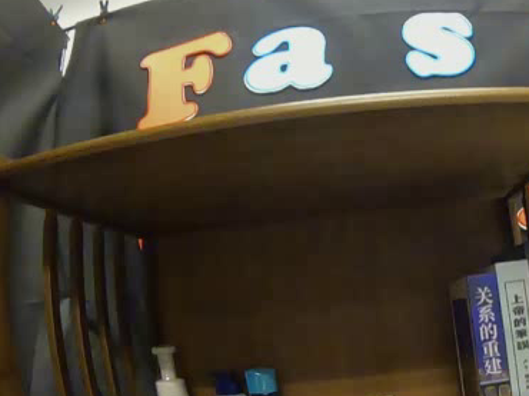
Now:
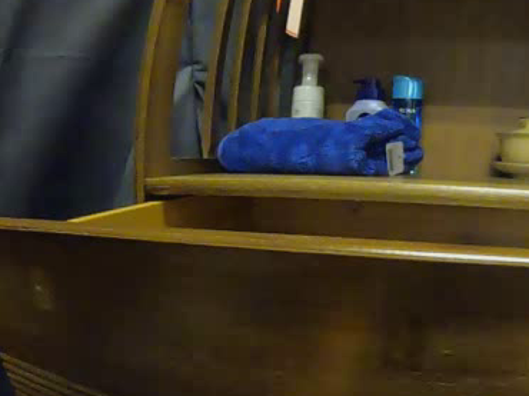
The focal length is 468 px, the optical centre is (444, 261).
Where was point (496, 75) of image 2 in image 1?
[347, 338]
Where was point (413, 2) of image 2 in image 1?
[252, 265]
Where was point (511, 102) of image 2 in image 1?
[367, 367]
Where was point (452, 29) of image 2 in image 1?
[294, 293]
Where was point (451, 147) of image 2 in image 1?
out of view
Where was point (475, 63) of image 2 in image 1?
[323, 329]
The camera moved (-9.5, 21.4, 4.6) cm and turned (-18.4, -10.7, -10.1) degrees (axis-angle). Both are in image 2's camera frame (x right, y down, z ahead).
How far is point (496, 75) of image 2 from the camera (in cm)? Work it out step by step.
Same point in image 1: (347, 338)
Lens distortion: too large to triangulate
Estimated depth: about 65.0 cm
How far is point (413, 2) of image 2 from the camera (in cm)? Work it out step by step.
Same point in image 1: (252, 265)
Lens distortion: too large to triangulate
Estimated depth: about 62.9 cm
